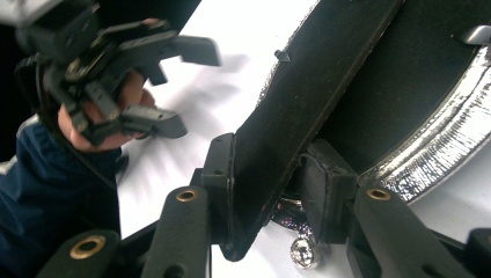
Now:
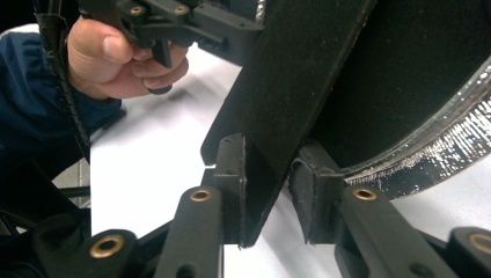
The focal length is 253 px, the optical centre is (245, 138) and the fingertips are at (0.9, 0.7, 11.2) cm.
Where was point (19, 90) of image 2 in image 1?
[40, 165]
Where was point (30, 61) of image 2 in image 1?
[41, 141]
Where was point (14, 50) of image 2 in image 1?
[29, 137]
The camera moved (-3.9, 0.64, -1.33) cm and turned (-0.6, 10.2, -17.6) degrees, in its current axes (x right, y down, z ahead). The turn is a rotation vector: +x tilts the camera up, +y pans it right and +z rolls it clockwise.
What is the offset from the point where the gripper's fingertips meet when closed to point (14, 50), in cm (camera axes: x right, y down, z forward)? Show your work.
In image 1: (29, 137)
Lens distortion: small
With the camera's turn undone = (29, 137) rotated by (0.6, -10.2, 17.6) degrees = (-50, 48)
Parallax in x = -50 - 14 = -64 px
Pixels from centre = -50 - 245 = -295 px
Depth = (focal length * move right - pixels from centre * move ahead) / parallax = (253 * (-3.9) - (-295) * (-1.33)) / (-64) = (-986.7 - 392.35) / (-64) = -1379.05 / (-64) = 21.5 cm
Right of the camera ≈ -19.8 cm
Down from the camera ≈ -7.6 cm
From the fingertips = (right, down, depth) - fingertips = (-19.8, -7.6, 21.5) - (0.9, 0.7, 11.2) = (-20.7, -8.3, 10.3) cm
Between the fingers? no
